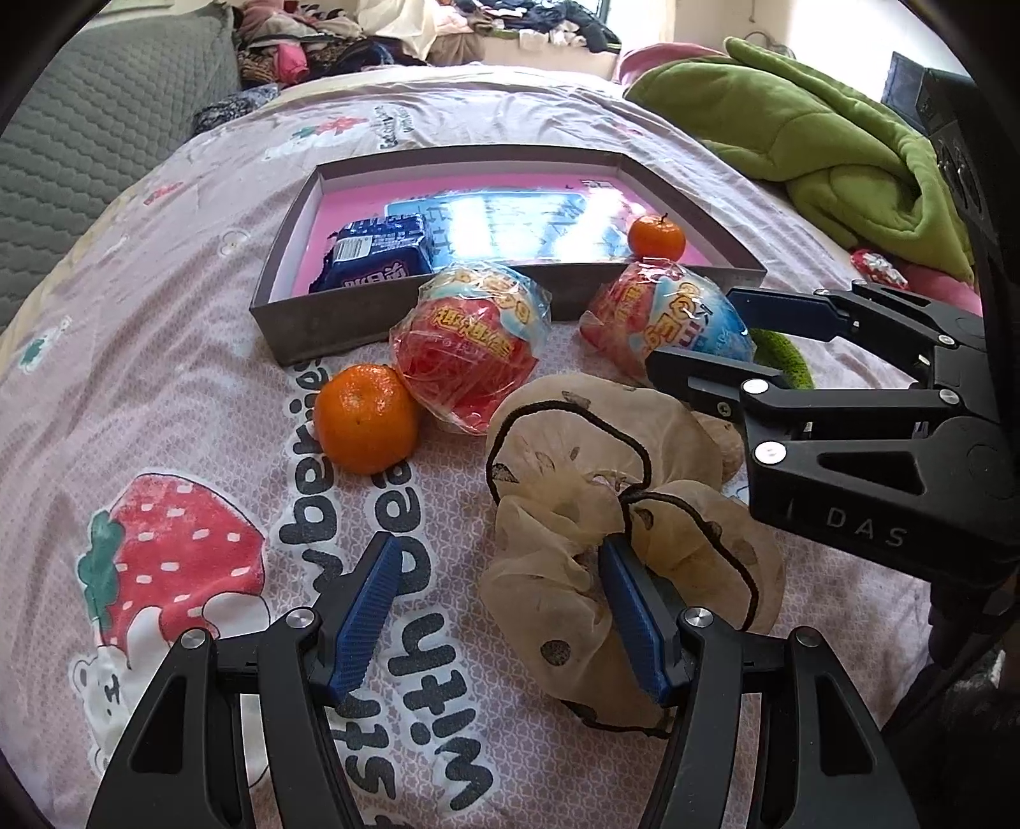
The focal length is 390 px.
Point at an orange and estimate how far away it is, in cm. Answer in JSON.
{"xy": [364, 417], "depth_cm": 12.8}
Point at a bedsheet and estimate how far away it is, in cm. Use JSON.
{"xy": [191, 396], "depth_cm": 15.3}
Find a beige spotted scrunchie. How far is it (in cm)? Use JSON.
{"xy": [575, 458], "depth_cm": 10.3}
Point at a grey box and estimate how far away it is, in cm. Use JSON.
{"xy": [358, 319], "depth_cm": 16.8}
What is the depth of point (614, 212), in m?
0.28
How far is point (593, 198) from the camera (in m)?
0.29
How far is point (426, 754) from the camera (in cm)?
9.2
